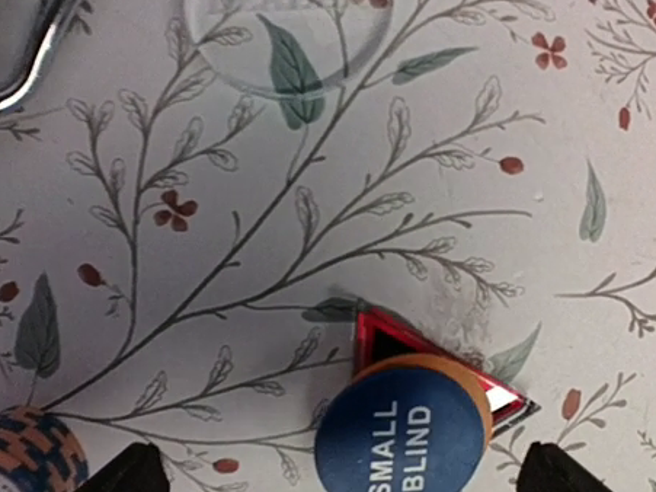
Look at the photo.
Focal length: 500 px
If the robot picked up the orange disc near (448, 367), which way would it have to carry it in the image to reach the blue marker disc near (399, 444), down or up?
Down.
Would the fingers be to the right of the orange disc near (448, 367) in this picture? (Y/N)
N.
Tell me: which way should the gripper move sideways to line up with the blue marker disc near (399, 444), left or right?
Right.
